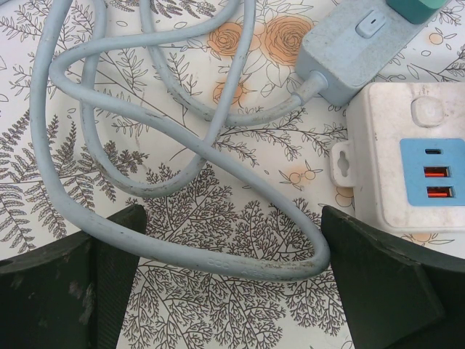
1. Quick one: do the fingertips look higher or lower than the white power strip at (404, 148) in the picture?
lower
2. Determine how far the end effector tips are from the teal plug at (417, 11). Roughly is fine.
14 cm
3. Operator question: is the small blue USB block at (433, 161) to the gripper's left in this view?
no
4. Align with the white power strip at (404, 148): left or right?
right
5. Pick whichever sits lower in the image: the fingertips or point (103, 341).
point (103, 341)
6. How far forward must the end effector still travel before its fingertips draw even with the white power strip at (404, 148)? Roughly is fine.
2 cm
